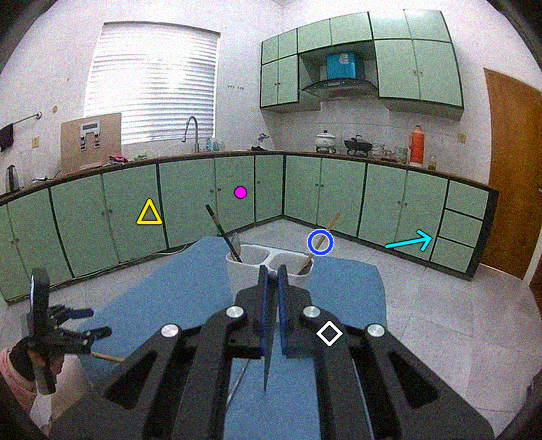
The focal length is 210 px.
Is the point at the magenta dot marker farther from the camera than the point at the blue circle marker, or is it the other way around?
the point at the magenta dot marker
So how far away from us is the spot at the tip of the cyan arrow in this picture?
132 centimetres
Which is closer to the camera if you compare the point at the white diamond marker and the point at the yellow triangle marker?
the point at the white diamond marker
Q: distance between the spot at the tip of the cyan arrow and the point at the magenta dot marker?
170 centimetres
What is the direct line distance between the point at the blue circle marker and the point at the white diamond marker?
28 centimetres
